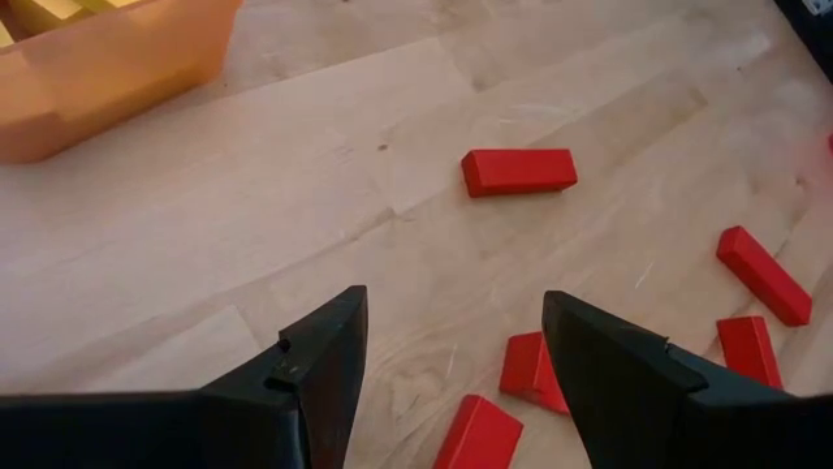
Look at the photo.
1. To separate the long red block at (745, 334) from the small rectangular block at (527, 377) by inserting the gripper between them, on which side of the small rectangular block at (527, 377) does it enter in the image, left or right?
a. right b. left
a. right
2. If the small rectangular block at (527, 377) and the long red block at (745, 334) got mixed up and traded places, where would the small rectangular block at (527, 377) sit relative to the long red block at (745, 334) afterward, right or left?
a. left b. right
b. right
